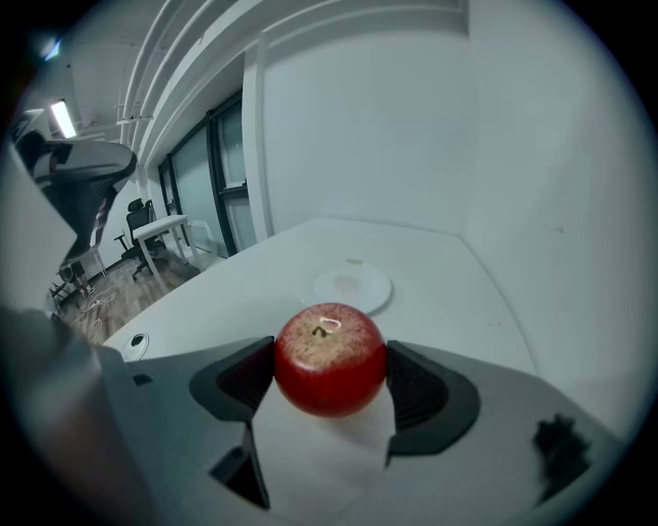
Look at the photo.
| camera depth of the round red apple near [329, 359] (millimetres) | 64 |
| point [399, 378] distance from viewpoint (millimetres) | 63 |
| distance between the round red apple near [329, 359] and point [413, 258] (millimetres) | 329 |
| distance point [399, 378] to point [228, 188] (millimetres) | 1725 |
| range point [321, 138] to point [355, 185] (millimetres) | 242 |
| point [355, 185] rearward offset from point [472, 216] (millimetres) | 194 |
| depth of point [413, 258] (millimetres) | 327 |
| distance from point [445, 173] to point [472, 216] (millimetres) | 166 |
